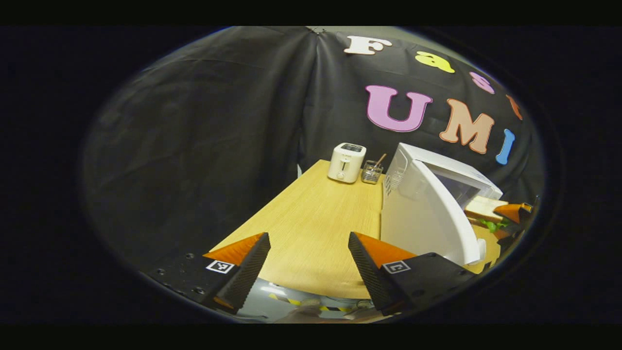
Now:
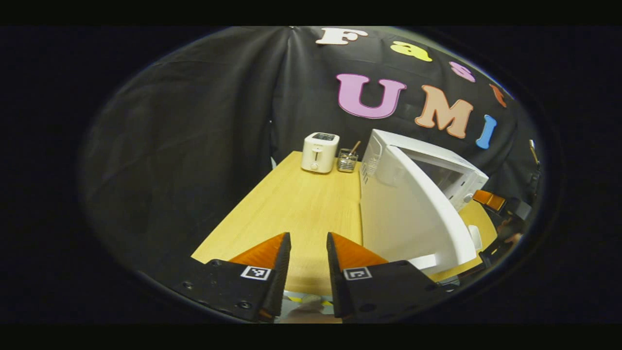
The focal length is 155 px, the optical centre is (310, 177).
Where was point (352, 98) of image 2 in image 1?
[380, 110]
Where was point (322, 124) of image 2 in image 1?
[351, 135]
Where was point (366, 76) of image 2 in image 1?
[394, 88]
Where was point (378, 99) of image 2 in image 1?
[406, 113]
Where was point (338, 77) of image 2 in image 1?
[367, 88]
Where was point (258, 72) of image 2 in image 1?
[290, 80]
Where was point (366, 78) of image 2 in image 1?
[394, 91]
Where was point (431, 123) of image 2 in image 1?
[455, 138]
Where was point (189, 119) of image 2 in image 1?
[222, 121]
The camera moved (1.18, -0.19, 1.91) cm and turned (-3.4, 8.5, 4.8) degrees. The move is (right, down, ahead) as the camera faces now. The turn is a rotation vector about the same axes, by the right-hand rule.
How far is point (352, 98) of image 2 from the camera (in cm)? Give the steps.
Same point in image 1: (380, 110)
Lens distortion: too large to triangulate
Depth ≈ 63.2 cm
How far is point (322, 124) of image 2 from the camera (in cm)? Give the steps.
Same point in image 1: (351, 135)
Lens distortion: too large to triangulate
Depth ≈ 75.2 cm
